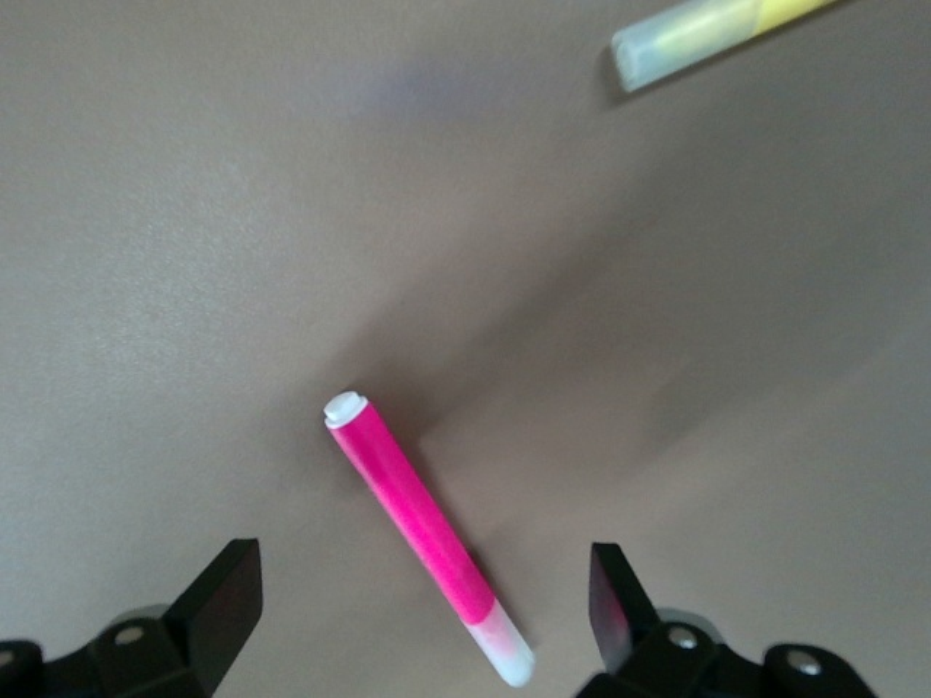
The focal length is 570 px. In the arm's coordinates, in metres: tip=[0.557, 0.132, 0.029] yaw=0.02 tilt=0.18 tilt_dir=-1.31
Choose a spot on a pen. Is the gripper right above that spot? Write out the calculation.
Pen: pixel (413, 516)
Going straight down, the gripper lands at: (432, 499)
Offset right in the picture ≈ -0.006 m
Offset up in the picture ≈ -0.004 m
Picture right, in the arm's axes = (cos(yaw), sin(yaw)) = (cos(0.02), sin(0.02)) = (1.000, 0.020)
Picture up, in the arm's axes = (-sin(yaw), cos(yaw)) = (-0.020, 1.000)
Move = offset right × picture right + offset up × picture up = -0.006 × (1.000, 0.020) + (-0.004) × (-0.020, 1.000) = (-0.006, -0.004) m
Target = tip + move = (0.557, 0.132) + (-0.006, -0.004) = (0.551, 0.128) m
Length of the move = √((-0.006)² + (-0.004)²) = 0.007 m
Lined up (within 0.02 m)? 0.007 < 0.02, so yes
